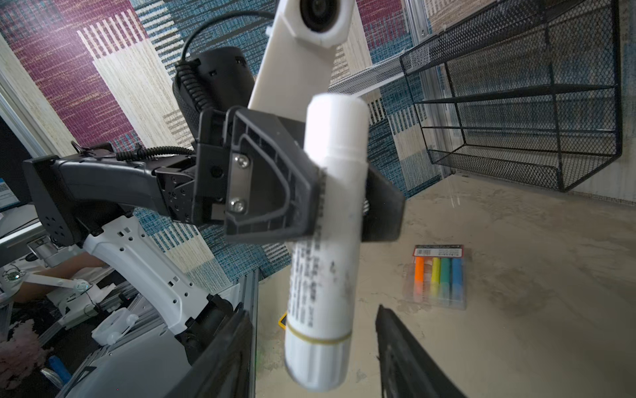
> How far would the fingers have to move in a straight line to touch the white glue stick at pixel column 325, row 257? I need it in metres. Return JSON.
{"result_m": 0.038}
